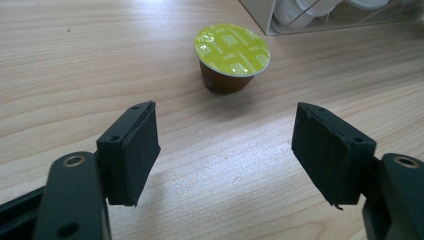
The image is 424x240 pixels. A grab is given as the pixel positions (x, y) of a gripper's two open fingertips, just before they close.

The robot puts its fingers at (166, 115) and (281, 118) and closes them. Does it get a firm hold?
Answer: No

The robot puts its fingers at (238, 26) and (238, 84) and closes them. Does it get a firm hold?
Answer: No

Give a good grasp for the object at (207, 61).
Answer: [[178, 63], [270, 88]]

